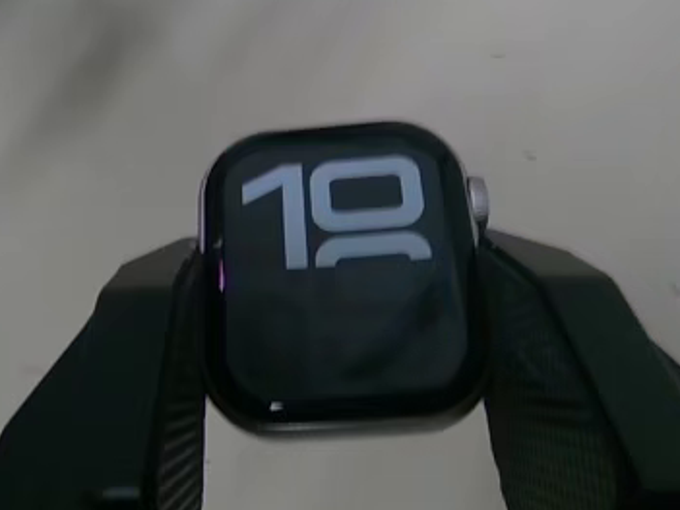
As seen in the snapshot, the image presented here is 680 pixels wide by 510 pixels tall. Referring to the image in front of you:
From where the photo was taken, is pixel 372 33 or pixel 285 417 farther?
pixel 372 33

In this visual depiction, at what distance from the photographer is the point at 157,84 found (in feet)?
0.71

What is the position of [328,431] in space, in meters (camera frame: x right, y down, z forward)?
(-0.002, 0.020, 0.088)

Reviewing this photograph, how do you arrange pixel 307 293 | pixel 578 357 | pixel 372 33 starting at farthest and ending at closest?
pixel 372 33 → pixel 307 293 → pixel 578 357

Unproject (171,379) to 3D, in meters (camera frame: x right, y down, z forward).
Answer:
(-0.015, 0.011, 0.068)

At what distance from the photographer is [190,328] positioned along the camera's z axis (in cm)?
8.4

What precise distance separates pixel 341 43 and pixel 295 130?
10.6 centimetres

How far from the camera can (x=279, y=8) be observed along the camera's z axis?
211 mm

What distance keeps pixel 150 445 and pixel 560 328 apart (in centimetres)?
3.9

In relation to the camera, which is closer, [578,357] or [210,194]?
[578,357]

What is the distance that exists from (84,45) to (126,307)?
18.1 centimetres

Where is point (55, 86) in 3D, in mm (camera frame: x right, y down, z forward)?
(-92, -54, 232)

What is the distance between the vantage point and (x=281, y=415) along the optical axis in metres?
0.09

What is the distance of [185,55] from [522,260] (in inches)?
6.20

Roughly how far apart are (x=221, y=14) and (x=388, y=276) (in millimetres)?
151

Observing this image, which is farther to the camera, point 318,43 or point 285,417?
point 318,43

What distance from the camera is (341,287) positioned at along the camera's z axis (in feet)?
0.30

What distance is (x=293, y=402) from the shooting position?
87 mm

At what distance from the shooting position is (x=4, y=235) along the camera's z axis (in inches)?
8.72

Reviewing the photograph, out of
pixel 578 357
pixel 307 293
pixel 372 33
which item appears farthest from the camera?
pixel 372 33

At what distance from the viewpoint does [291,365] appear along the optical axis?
8.8cm

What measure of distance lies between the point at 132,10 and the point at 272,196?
0.525 ft

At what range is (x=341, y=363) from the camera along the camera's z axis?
88mm
